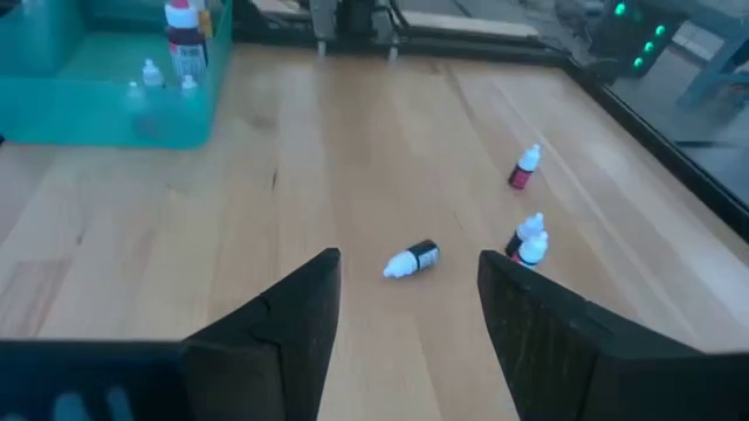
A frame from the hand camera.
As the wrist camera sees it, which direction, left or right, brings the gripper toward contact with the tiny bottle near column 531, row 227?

right

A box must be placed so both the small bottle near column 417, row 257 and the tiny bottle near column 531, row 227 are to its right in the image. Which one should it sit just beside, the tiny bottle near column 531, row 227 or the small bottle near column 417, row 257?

the small bottle

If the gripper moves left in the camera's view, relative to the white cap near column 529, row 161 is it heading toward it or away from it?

away from it

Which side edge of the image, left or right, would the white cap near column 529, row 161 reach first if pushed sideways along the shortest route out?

right

